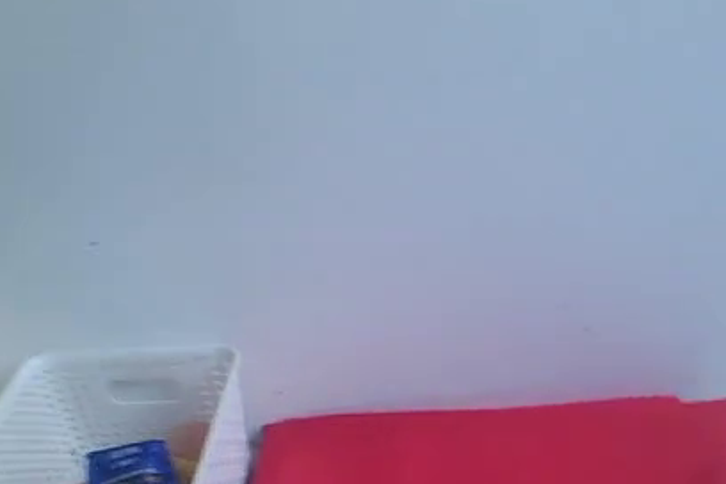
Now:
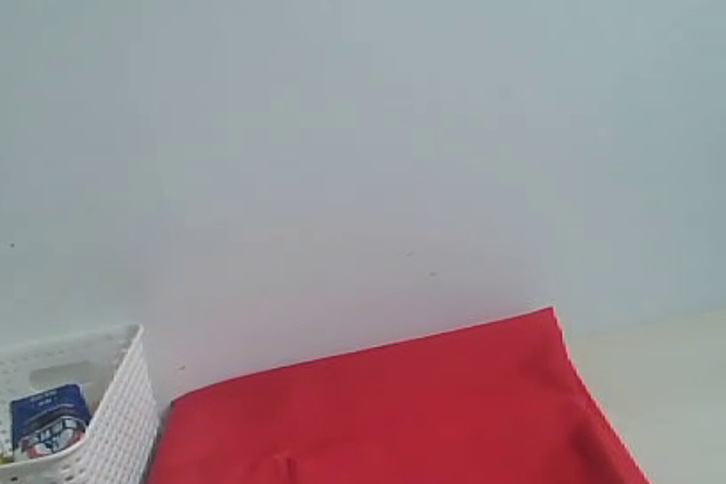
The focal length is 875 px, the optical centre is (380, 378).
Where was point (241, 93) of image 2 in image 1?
[398, 108]
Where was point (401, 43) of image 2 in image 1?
[614, 69]
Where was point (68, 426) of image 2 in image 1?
out of view
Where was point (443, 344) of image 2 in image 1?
[589, 418]
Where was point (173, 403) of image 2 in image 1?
[264, 430]
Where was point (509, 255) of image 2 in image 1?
[690, 327]
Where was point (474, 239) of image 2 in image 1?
[651, 304]
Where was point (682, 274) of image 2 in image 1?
out of view
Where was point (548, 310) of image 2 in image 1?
out of view
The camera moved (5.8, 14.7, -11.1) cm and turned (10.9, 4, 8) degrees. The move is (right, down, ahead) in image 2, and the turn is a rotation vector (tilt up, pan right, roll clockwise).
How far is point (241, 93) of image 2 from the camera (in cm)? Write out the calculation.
Match in image 1: (398, 108)
Lens distortion: small
Without the rotation = (398, 108) rotated by (-10.9, -4, -8) degrees = (312, 286)
Shift in y = 286 − 93 = 193 px
Pixels from centre = 286 − 378 = -92 px
Depth = (focal length × move down − pixels from centre × move ahead) / shift = (875 × 14.7 − (-92) × (-11.1)) / 193 = (12862.5 − 1021.2) / 193 = 11841.3 / 193 = 61.4 cm
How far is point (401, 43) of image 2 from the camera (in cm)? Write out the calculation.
Match in image 1: (614, 69)
Lens distortion: small
Without the rotation = (614, 69) rotated by (-10.9, -4, -8) degrees = (509, 226)
Shift in y = 226 − 43 = 183 px
Pixels from centre = 226 − 378 = -152 px
Depth = (focal length × move down − pixels from centre × move ahead) / shift = (875 × 14.7 − (-152) × (-11.1)) / 183 = (12862.5 − 1687.2) / 183 = 11175.3 / 183 = 61.1 cm
